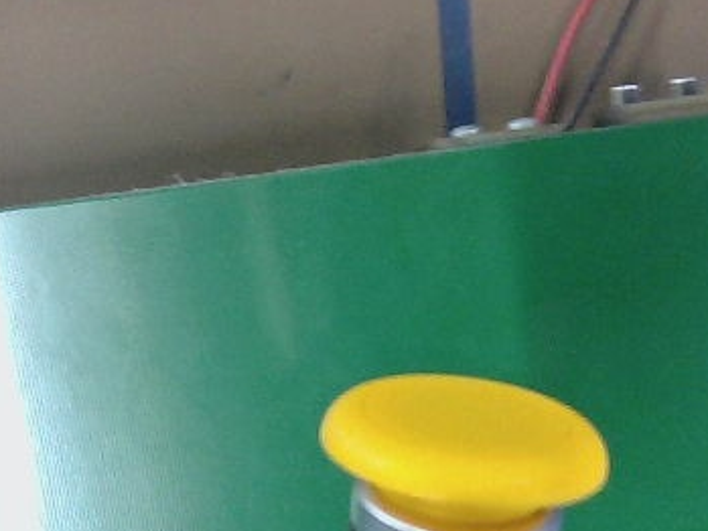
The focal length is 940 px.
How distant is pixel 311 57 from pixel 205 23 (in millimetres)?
35

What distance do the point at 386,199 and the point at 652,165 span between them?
0.067 m

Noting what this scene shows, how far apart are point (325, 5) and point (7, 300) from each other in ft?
0.445

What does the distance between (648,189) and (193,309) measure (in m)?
0.120

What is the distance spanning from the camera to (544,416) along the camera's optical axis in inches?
5.67

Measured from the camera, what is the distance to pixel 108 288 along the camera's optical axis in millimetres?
246

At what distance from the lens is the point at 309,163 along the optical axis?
31.1 centimetres

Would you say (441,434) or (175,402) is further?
(175,402)

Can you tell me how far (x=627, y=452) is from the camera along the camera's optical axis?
0.247m

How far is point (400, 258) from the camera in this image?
243 millimetres

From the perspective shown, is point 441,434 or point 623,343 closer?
point 441,434

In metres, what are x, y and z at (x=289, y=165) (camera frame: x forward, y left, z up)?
(0.311, 0.021, 0.032)

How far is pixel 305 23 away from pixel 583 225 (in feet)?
0.390

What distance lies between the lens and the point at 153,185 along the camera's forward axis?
0.313m

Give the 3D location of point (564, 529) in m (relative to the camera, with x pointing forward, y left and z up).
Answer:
(0.250, -0.057, -0.071)

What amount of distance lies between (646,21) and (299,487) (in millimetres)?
180

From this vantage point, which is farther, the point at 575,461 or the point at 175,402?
the point at 175,402

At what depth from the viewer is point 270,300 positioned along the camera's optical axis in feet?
0.806

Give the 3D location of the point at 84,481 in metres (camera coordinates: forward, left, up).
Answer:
(0.253, 0.073, -0.059)

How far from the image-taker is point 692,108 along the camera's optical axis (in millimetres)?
239

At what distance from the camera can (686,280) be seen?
242mm
